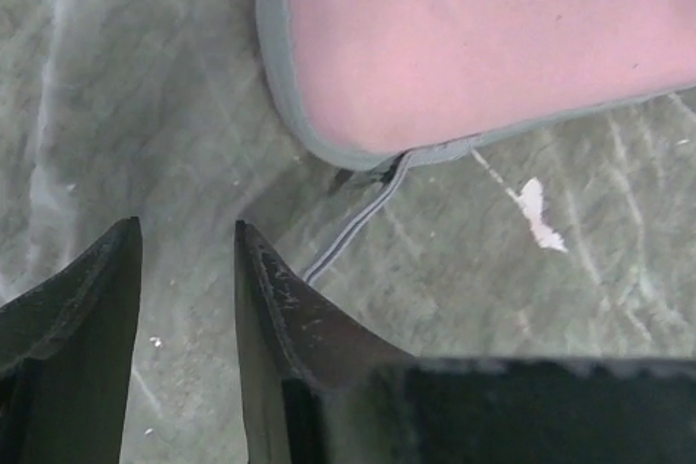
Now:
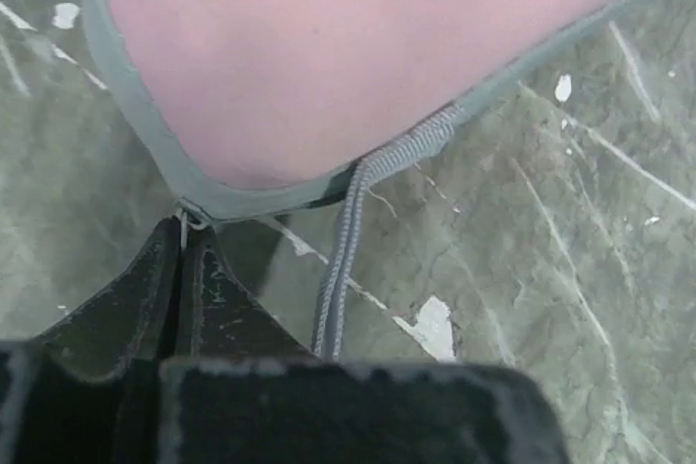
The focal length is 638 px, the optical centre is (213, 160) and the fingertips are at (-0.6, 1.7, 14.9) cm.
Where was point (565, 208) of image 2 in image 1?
[627, 126]
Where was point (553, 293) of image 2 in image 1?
[610, 184]
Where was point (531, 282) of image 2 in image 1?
[598, 175]
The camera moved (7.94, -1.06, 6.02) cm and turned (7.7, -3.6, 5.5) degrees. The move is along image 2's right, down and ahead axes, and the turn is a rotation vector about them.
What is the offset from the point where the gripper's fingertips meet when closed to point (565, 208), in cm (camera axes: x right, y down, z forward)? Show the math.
In image 1: (627, 126)
Lens distortion: small
Without the rotation = (627, 126) rotated by (-7.7, 3.6, -5.5) degrees = (684, 169)
Shift in x = 684 - 565 = 119 px
Pixels from centre = 684 - 213 = 471 px
Depth = (focal length * move right - pixels from centre * move ahead) / shift = (638 * 7.94 - 471 * 6.02) / 119 = (5065.72 - 2835.42) / 119 = 2230.3 / 119 = 18.7 cm
Right of the camera = (x - centre x) * depth / focal length = (565 - 213) * 18.7 / 638 = 10.3 cm
Down from the camera = (y - centre y) * depth / focal length = (208 - 160) * 18.7 / 638 = 1.4 cm
From the fingertips = (right, down, depth) - fingertips = (10.3, 1.4, 18.7) - (-0.6, 1.7, 14.9) = (10.9, -0.3, 3.8) cm
Would closing now pinch that exact spot? no
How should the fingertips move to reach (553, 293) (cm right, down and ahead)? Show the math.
In image 1: (610, 184)
Lens distortion: small
Without the rotation = (610, 184) rotated by (-7.7, 3.6, -5.5) degrees = (677, 231)
Shift in x = 677 - 553 = 124 px
Pixels from centre = 677 - 213 = 464 px
Depth = (focal length * move right - pixels from centre * move ahead) / shift = (638 * 7.94 - 464 * 6.02) / 124 = (5065.72 - 2793.28) / 124 = 2272.44 / 124 = 18.3 cm
Right of the camera = (x - centre x) * depth / focal length = (553 - 213) * 18.3 / 638 = 9.8 cm
Down from the camera = (y - centre y) * depth / focal length = (293 - 160) * 18.3 / 638 = 3.8 cm
From the fingertips = (right, down, depth) - fingertips = (9.8, 3.8, 18.3) - (-0.6, 1.7, 14.9) = (10.4, 2.1, 3.4) cm
Would closing now pinch that exact spot? no
